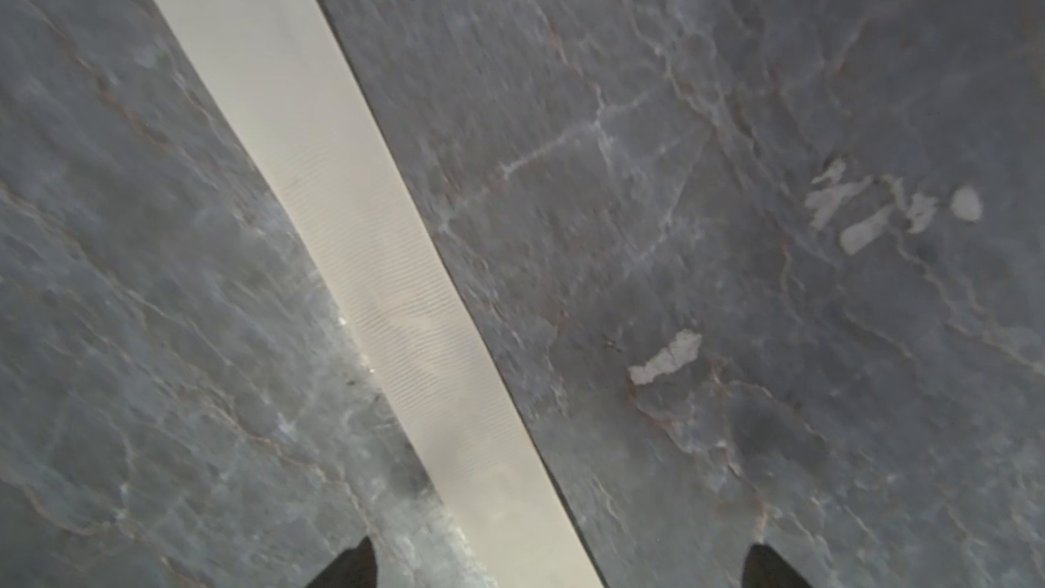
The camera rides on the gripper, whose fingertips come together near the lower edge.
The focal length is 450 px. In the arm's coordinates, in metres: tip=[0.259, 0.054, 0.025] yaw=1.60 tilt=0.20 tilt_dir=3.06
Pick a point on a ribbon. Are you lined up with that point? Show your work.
Ribbon: pixel (400, 316)
Going straight down, the gripper lands at: (541, 516)
Offset right in the image ≈ -0.032 m
Offset up in the image ≈ 0.049 m
Image right, in the arm's axes = (cos(yaw), sin(yaw)) = (cos(1.60), sin(1.60)) = (-0.029, 1.000)
Image up, in the arm's axes = (-sin(yaw), cos(yaw)) = (-1.000, -0.029)
Move = offset right × image right + offset up × image up = -0.032 × (-0.029, 1.000) + 0.049 × (-1.000, -0.029) = (-0.048, -0.033) m
New position = tip + move = (0.259, 0.054) + (-0.048, -0.033) = (0.211, 0.021) m
Length of the move = √((-0.048)² + (-0.033)²) = 0.058 m
Lined up (within 0.02 m)? 0.058 ≥ 0.02, so no
